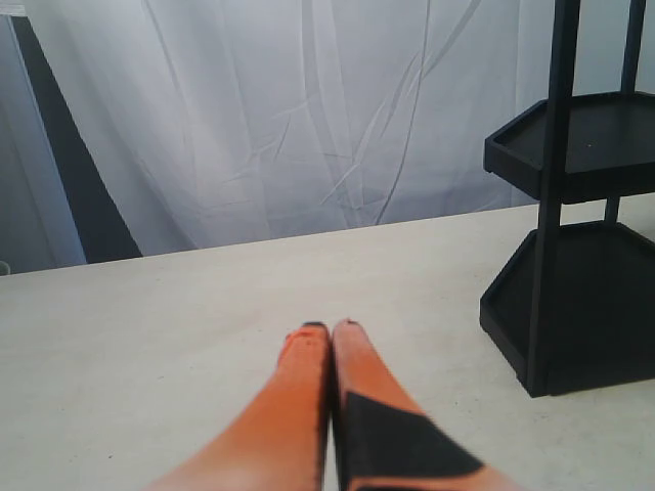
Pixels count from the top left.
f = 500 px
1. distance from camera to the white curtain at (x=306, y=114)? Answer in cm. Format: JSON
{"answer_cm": 73.4}
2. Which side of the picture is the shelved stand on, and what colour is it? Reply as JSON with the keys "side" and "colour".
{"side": "right", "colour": "black"}
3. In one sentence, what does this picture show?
A gripper with orange-red and dark fingers reaches over a pale tabletop, with a black shelved rack on the right and a whitish sheet hanging behind.
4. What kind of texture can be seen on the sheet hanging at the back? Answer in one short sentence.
It has creases and wrinkles.
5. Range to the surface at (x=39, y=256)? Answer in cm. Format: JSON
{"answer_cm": 81.4}
